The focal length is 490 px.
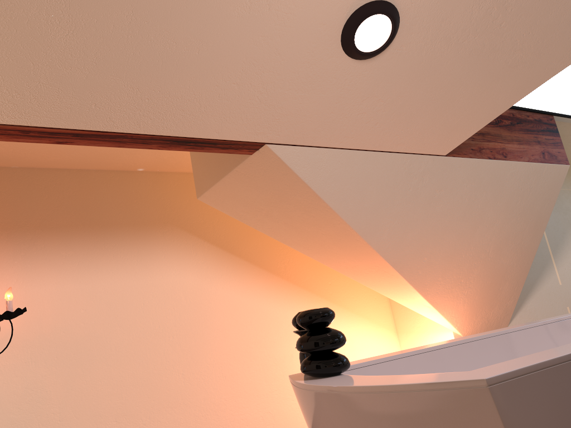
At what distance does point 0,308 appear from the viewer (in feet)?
8.38

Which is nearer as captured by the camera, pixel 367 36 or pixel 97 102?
pixel 97 102

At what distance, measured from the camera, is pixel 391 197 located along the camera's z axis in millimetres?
2516

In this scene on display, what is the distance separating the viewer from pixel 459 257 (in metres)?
3.02

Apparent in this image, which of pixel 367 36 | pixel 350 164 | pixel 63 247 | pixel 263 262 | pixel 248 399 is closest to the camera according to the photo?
pixel 367 36

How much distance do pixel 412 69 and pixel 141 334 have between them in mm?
2037

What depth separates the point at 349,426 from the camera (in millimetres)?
1254

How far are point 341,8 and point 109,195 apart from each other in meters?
1.88

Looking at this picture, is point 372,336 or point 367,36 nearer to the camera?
point 367,36

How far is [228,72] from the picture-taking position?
173 centimetres

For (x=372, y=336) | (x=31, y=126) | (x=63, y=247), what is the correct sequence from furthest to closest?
(x=372, y=336) > (x=63, y=247) > (x=31, y=126)

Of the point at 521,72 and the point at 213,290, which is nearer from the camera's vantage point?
the point at 521,72

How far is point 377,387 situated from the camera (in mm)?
1158

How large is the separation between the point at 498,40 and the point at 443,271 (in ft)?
4.46

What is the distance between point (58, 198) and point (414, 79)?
2051mm

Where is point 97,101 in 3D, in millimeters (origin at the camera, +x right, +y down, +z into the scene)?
(-612, -430, 1607)

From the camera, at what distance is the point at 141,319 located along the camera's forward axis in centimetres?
290

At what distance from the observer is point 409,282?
287 cm

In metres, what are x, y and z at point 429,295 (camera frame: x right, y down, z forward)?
(0.88, 0.38, 3.03)

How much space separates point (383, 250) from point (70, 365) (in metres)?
1.79

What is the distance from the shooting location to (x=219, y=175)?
2415mm

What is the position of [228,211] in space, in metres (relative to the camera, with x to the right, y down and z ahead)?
(-0.31, -0.12, 2.70)

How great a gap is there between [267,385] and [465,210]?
64.8 inches
